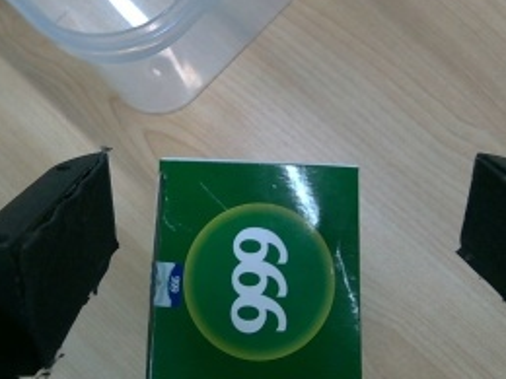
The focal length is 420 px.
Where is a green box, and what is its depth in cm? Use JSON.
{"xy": [255, 296], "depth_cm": 14.7}
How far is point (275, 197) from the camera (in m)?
0.154
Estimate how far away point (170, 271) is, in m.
0.148
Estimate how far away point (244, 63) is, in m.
0.245
